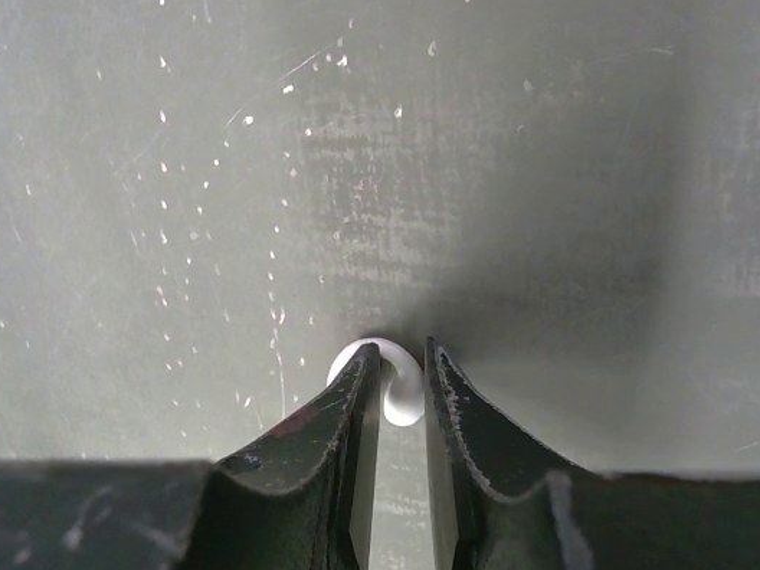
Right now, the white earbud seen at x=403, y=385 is 0.01 meters from the gripper tips.
